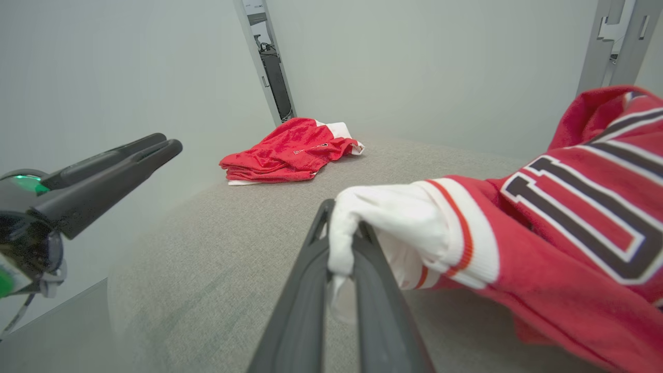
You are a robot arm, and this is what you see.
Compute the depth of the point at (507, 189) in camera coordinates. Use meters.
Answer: 0.135m or so.
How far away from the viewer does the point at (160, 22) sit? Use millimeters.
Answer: That's 645mm.
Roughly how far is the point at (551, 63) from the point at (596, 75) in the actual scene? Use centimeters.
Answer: Looks like 7.4cm.
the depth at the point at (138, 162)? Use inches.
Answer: Depth: 7.1in.
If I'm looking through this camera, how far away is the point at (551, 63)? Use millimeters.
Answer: 471mm.
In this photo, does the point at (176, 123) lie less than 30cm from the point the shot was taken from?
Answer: No.
